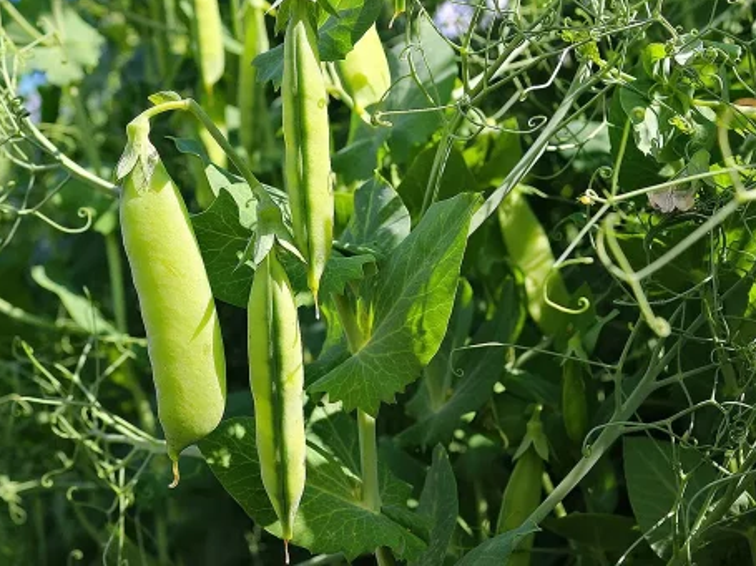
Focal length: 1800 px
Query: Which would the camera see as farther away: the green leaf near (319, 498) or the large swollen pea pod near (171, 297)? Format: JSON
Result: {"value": "green leaf"}
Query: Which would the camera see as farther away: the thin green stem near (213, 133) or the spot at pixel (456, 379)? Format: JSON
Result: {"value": "spot at pixel (456, 379)"}
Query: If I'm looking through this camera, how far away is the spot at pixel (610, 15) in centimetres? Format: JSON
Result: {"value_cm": 44.6}
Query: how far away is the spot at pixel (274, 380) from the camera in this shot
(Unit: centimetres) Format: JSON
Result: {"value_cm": 39.6}
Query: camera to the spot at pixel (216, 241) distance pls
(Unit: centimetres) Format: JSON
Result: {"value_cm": 43.8}
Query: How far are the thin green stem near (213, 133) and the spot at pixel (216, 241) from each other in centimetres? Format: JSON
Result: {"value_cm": 4.0}
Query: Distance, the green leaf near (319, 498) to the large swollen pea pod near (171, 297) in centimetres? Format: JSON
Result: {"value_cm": 8.6}
